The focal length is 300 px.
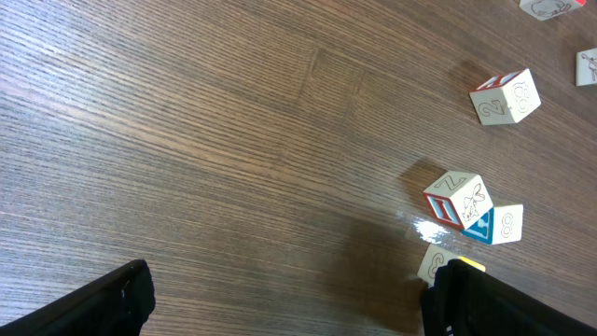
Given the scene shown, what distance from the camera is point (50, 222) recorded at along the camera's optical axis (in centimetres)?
16.6

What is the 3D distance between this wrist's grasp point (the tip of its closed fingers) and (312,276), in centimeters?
12.9

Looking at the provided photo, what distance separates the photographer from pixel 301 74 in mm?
201

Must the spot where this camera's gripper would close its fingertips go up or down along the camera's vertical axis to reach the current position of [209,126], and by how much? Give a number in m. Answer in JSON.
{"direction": "up", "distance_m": 0.060}

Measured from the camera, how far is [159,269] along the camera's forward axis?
0.18 m

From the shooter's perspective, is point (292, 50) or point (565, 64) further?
point (565, 64)

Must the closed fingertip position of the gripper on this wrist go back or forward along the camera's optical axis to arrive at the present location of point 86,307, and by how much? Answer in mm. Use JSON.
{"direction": "back", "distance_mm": 29}

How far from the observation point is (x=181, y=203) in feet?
0.61

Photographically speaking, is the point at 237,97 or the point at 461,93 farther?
the point at 461,93

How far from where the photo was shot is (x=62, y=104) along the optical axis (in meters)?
0.16

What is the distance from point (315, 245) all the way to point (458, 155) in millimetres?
139

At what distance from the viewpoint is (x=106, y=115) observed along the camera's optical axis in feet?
0.56

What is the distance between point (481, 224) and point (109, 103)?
0.871ft

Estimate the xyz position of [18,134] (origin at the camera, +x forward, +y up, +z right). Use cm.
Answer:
(15.8, 1.8, -14.9)

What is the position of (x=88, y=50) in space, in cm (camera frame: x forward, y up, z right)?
(16.4, 6.5, -11.6)

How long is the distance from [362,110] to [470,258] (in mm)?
163

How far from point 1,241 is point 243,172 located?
13.3cm

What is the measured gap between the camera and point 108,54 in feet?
0.55

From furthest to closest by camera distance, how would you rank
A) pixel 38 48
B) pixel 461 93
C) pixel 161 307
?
pixel 461 93 → pixel 161 307 → pixel 38 48

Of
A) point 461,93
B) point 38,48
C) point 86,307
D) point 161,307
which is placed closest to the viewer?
point 86,307

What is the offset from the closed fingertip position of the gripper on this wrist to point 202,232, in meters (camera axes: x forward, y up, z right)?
(0.096, -0.007, -0.060)

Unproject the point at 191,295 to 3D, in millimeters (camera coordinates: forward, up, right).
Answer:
(192, -81, -69)

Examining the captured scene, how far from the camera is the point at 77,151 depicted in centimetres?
16.7

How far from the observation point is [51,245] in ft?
0.55

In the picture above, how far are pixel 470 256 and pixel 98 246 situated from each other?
0.28m

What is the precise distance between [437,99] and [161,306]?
24.4 centimetres

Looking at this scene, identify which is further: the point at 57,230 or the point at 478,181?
the point at 478,181
